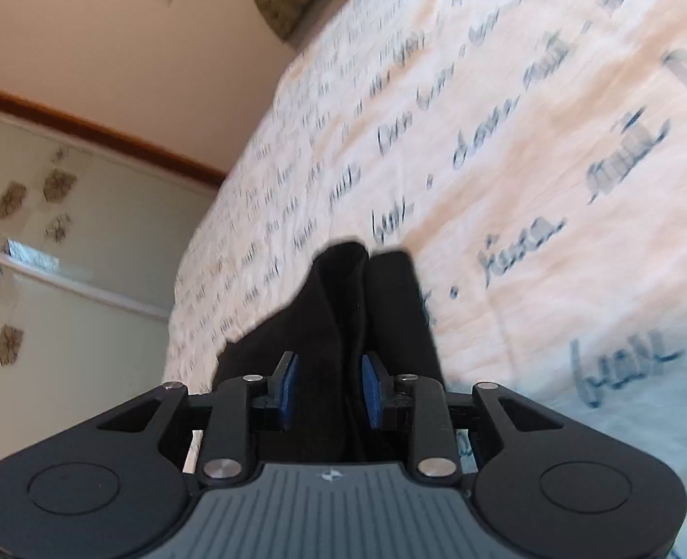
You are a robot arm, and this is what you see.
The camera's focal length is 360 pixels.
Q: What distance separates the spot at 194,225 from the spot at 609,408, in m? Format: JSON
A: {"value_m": 1.595}
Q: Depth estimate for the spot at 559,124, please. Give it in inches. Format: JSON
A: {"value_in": 4.8}
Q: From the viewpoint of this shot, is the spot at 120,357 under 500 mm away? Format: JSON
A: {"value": false}
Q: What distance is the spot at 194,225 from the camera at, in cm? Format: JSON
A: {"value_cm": 147.7}
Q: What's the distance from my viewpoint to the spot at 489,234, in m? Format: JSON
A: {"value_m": 0.145}
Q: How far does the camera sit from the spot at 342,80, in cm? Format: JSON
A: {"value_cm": 34.2}
